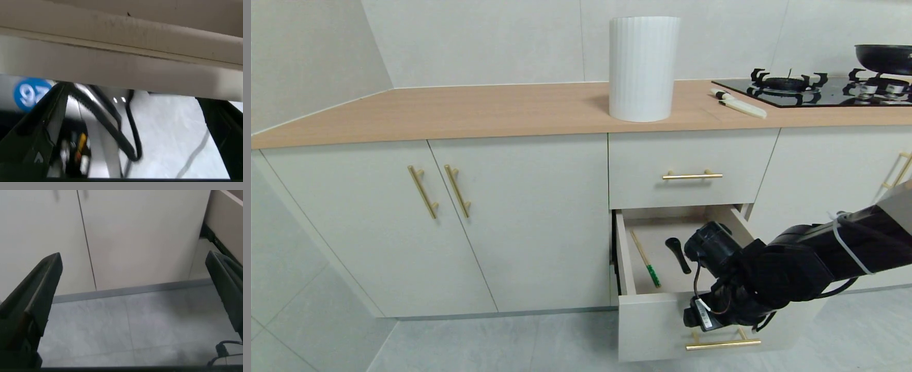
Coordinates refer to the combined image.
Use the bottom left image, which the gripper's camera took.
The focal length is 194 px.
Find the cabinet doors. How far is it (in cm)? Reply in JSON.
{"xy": [128, 223], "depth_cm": 63.9}
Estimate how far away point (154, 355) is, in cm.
78.3
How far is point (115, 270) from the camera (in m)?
0.786
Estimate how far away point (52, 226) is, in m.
0.609
